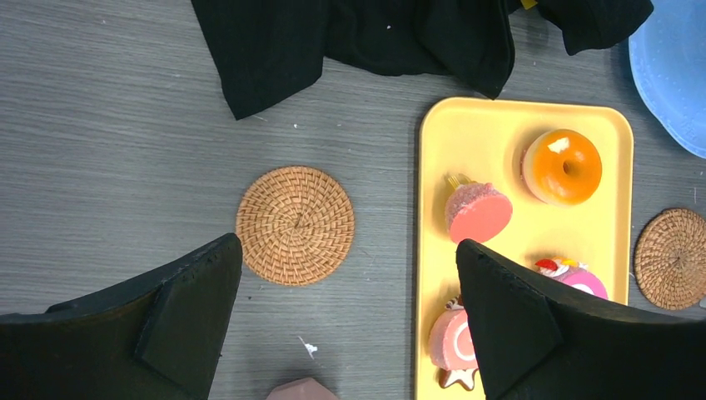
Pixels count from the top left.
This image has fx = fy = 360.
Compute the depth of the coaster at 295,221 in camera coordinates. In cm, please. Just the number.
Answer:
29.4
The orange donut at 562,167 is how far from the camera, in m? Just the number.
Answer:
0.310
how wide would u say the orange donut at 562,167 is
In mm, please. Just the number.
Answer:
65
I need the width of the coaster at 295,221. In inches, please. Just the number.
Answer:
3.8
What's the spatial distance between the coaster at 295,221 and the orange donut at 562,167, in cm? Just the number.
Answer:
23.4
